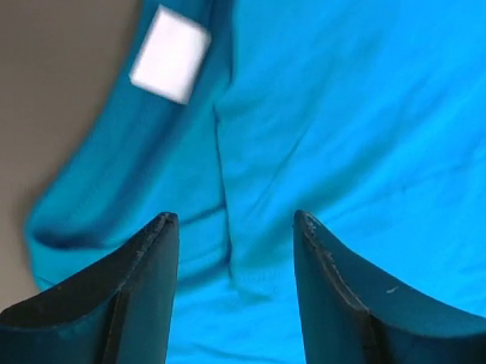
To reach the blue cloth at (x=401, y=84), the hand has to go right.
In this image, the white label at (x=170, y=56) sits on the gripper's left.
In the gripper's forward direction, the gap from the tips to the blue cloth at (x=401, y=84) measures 8 centimetres.
